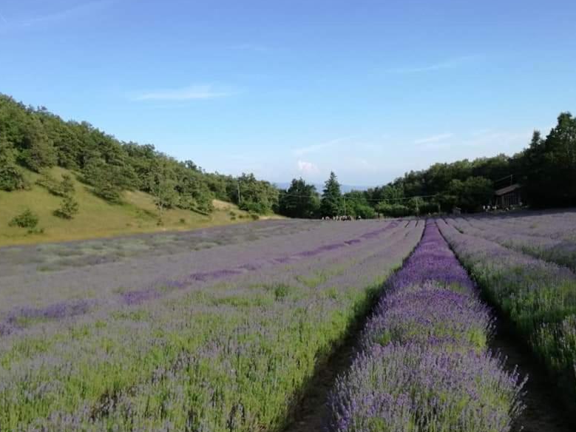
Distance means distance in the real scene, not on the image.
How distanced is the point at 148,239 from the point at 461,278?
26.6 meters

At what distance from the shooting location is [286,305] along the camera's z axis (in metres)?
6.27

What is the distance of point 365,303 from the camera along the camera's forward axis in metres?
7.61

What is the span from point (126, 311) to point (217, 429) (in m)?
4.42

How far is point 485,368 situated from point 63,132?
72.9 metres

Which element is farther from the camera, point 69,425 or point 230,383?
point 230,383

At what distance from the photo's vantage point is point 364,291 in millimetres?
7963

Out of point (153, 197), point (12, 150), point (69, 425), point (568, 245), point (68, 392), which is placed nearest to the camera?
point (69, 425)

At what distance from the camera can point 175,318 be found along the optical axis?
5.87 m

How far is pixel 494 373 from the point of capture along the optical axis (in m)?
3.31

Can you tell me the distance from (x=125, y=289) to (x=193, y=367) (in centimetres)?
629

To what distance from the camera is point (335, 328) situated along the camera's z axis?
5.74 m

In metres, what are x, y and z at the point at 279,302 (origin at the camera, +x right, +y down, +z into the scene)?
(-0.12, 1.32, 6.60)

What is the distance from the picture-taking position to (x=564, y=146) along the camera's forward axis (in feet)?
165

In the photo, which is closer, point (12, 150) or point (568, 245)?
point (568, 245)

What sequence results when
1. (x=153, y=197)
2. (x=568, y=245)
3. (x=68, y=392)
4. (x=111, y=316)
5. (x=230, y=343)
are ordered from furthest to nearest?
1. (x=153, y=197)
2. (x=568, y=245)
3. (x=111, y=316)
4. (x=230, y=343)
5. (x=68, y=392)

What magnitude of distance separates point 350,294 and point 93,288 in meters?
5.81

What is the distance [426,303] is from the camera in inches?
218

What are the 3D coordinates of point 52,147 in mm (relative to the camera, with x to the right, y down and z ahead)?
(-32314, -9369, 60915)

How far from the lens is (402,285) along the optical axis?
738 centimetres

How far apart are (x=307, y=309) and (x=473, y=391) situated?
3.30 metres

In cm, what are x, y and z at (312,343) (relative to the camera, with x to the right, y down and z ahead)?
(27, 139, 474)

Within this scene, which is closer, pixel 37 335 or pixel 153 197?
pixel 37 335
